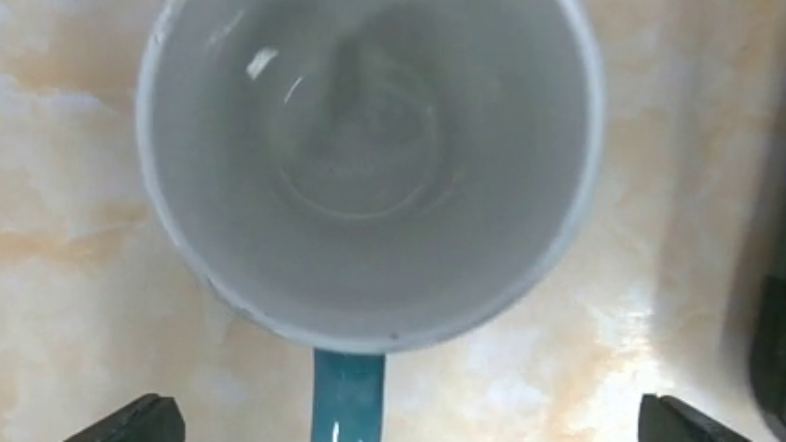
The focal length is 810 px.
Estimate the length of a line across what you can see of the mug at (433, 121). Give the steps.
True span ≈ 8.0 cm
Opposite edges: (190, 265), (588, 30)
Span in pixels = √((588 − 190)² + (265 − 30)²) = 462 px
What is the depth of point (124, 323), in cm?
24.6
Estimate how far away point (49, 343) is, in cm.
24.5
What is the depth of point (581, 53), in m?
0.139
